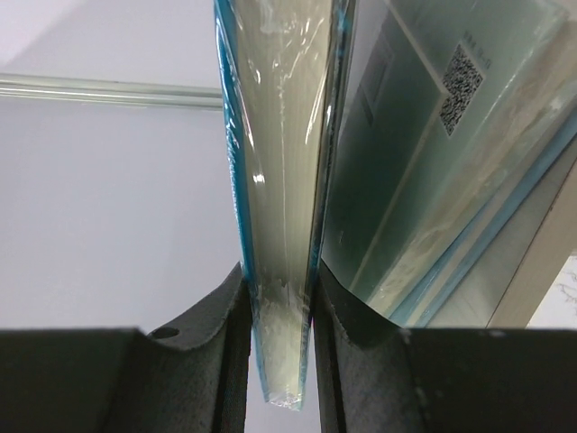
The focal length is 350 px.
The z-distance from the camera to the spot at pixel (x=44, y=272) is 0.555 m.
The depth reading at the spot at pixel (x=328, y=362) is 0.085 m.
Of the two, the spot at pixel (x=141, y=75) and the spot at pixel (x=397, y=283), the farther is the spot at pixel (x=141, y=75).
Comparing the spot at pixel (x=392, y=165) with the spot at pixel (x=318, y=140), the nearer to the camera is the spot at pixel (x=318, y=140).
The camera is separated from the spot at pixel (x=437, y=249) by 0.130 m.
